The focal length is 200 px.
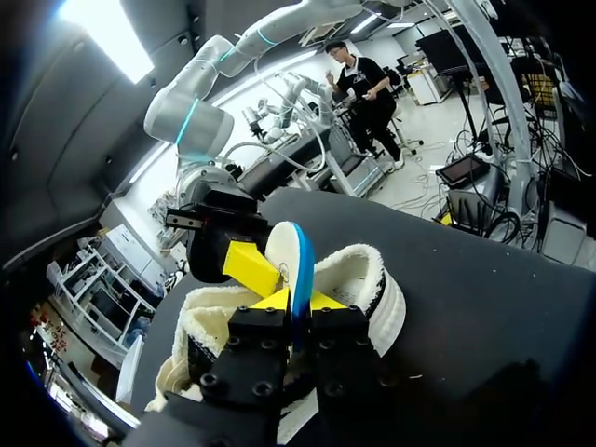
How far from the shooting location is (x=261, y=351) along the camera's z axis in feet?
0.20

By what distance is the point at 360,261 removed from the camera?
0.427 ft

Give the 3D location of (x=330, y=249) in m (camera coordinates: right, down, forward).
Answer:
(0.036, 0.036, 0.235)

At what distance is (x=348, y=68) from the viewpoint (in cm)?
146.0

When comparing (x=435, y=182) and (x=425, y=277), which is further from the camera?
(x=435, y=182)

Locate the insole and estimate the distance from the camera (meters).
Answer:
[286, 261], 0.112 meters

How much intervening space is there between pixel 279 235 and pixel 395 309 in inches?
3.48

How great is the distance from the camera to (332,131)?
1.70 m

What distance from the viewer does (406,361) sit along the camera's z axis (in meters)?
0.09

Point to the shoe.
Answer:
[358, 278]

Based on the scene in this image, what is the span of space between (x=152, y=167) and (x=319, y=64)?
15.827ft

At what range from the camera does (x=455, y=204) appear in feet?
2.38

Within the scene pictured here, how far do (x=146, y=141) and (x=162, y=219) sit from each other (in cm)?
190.5

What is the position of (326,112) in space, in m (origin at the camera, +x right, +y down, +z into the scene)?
(0.236, -0.957, 1.572)

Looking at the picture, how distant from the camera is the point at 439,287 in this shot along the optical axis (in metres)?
0.11

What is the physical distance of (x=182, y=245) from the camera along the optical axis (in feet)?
10.62

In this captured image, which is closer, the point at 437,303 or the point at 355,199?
the point at 437,303

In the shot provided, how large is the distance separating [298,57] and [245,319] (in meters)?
5.54

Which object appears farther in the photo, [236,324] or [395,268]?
[395,268]
